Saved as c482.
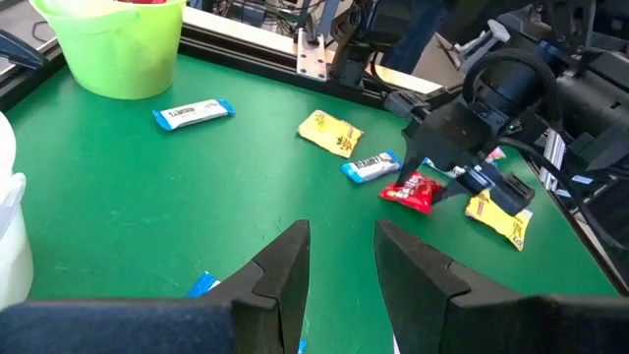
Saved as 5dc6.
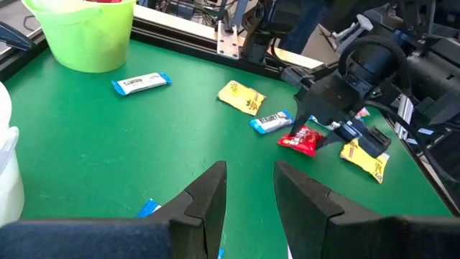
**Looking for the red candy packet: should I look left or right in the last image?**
Right.

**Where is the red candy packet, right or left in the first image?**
Right.

